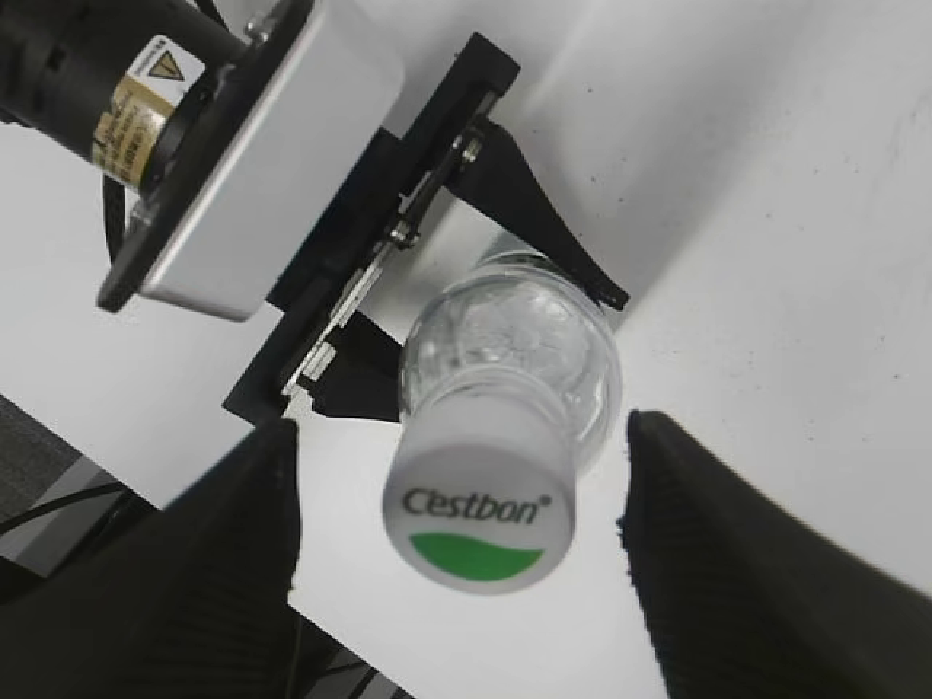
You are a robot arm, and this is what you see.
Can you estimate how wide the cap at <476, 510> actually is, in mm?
30 mm.
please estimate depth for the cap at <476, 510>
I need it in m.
0.113 m.
